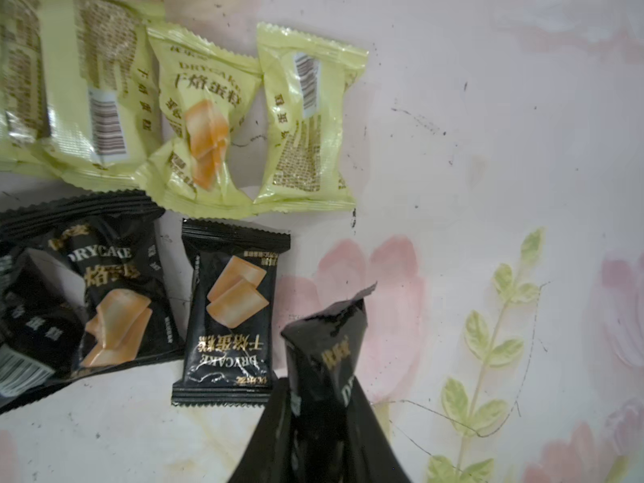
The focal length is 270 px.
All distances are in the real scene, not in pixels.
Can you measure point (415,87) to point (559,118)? 114 millimeters
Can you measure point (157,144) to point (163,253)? 51 millimeters
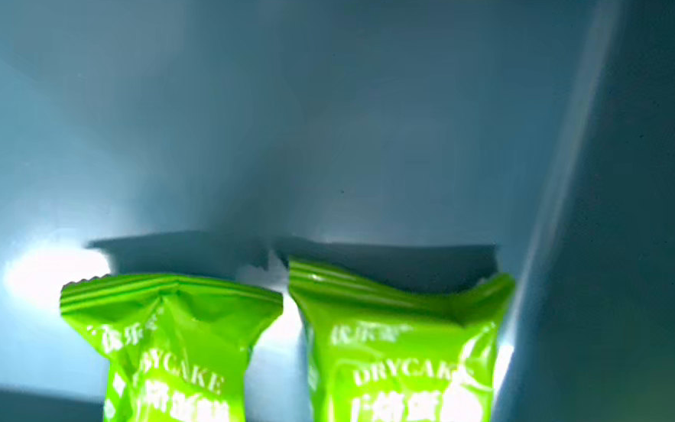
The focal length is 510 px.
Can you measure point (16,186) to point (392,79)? 96 millimeters
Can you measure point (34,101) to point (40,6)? 21 millimeters
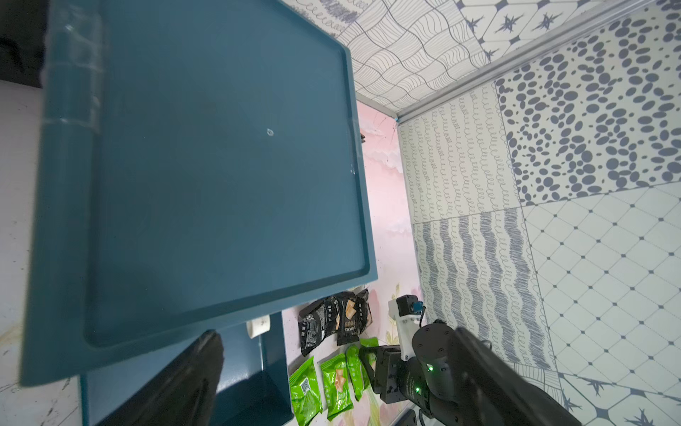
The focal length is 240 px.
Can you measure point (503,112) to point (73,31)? 773 millimeters
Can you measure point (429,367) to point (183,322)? 307 millimeters
